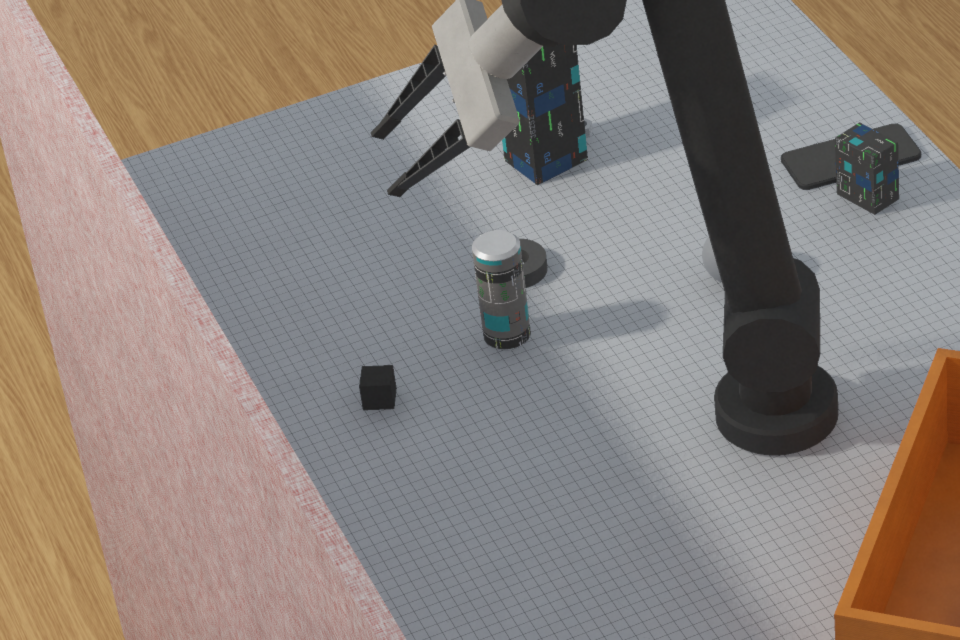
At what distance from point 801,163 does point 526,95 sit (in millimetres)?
336

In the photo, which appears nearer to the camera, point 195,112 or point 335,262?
point 335,262

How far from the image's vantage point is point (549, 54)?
11.484ft

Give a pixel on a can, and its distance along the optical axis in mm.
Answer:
(501,290), 3300 mm

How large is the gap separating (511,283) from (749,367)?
318 mm

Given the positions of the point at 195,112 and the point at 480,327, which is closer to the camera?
the point at 480,327

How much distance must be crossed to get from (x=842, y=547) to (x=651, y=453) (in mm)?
249

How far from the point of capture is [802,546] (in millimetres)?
3066

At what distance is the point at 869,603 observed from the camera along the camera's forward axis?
2.903m

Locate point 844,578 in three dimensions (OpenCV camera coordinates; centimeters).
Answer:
(36.4, 25.8, 302.4)

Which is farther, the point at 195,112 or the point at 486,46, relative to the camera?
the point at 195,112

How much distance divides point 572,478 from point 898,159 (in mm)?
590

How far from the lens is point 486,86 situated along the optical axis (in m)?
2.921

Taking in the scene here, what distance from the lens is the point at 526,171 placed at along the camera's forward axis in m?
3.600

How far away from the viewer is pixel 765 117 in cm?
365.4

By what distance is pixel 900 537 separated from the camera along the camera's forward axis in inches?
118.05

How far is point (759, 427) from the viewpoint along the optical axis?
3.161 m

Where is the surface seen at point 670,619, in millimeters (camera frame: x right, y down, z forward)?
(189, 297, 3004)
